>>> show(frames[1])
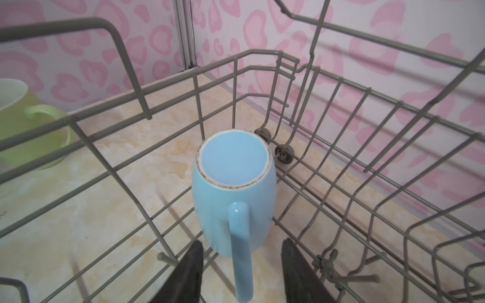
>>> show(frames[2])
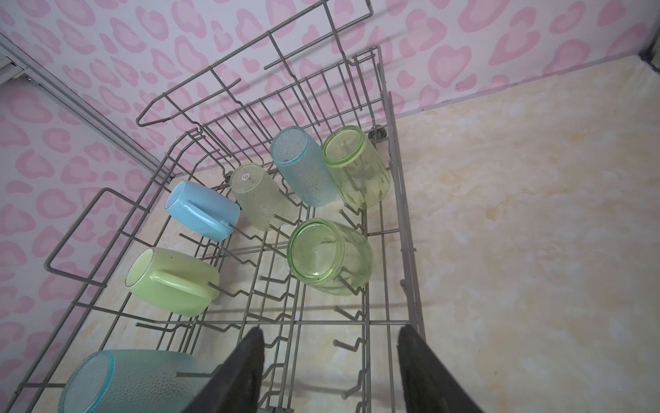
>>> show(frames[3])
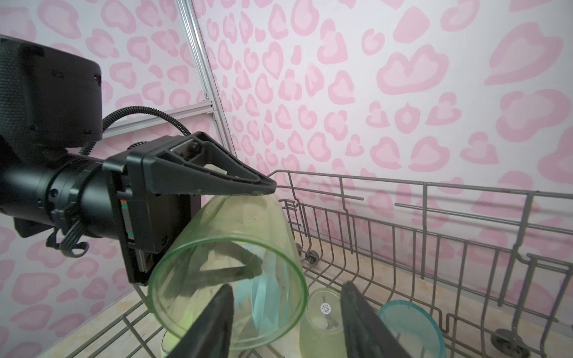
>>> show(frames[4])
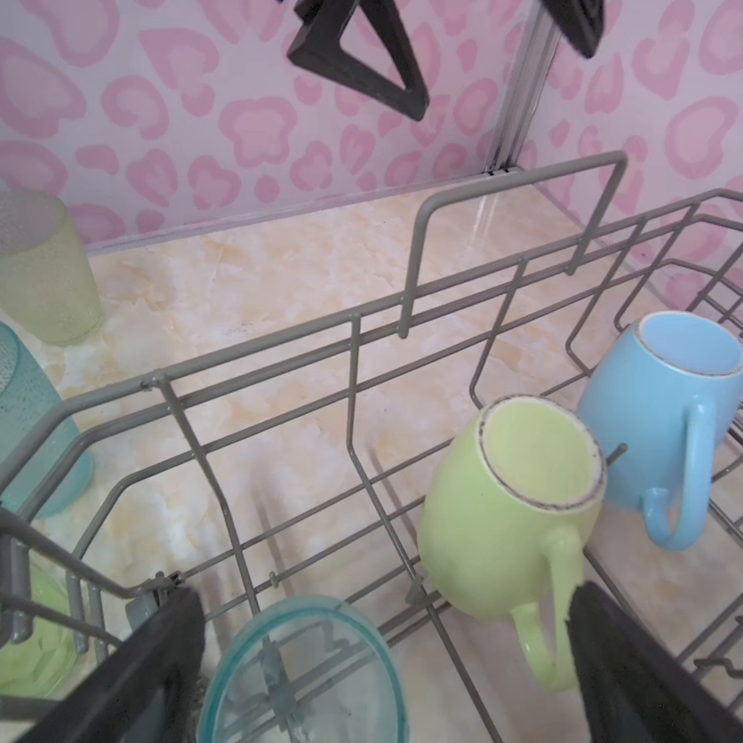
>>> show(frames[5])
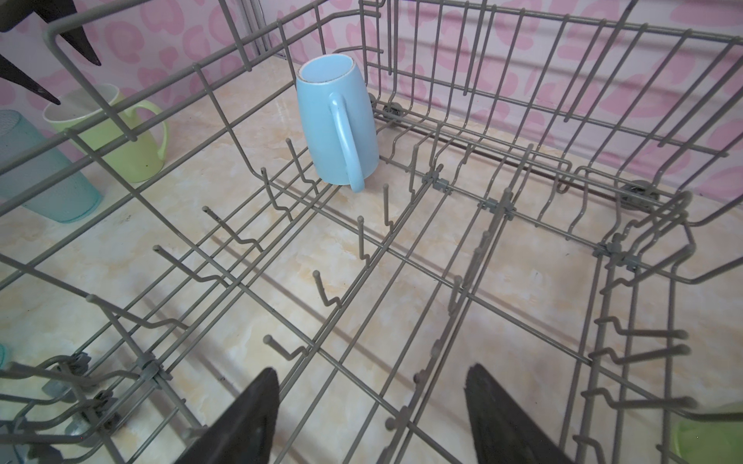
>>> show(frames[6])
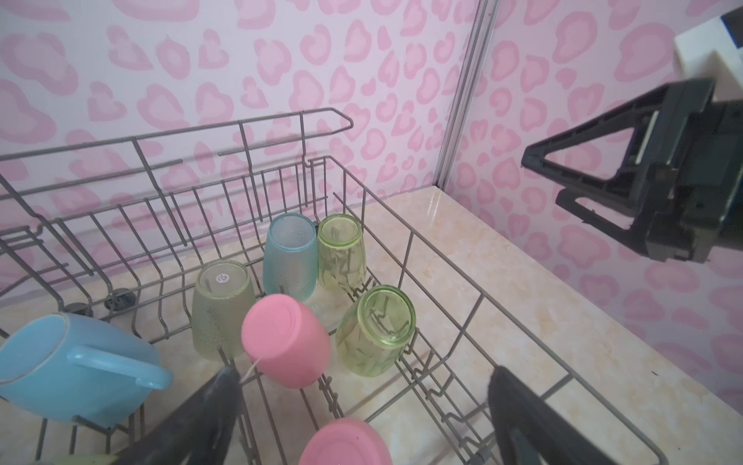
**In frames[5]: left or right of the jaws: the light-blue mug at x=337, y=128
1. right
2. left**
2

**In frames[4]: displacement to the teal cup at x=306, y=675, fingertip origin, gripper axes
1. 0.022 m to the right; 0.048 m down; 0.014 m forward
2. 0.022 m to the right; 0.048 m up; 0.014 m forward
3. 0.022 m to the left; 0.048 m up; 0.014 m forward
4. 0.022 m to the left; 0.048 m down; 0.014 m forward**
4

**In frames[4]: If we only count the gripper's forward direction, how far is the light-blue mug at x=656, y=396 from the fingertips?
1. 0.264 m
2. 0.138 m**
2

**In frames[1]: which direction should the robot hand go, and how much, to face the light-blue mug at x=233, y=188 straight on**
0.004 m to the left; 0.018 m up

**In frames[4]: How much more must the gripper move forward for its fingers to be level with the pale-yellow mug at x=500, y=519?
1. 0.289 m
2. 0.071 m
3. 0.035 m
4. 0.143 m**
2

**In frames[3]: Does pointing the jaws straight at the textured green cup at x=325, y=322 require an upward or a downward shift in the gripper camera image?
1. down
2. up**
1

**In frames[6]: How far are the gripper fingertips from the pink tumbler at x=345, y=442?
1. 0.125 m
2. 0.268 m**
1

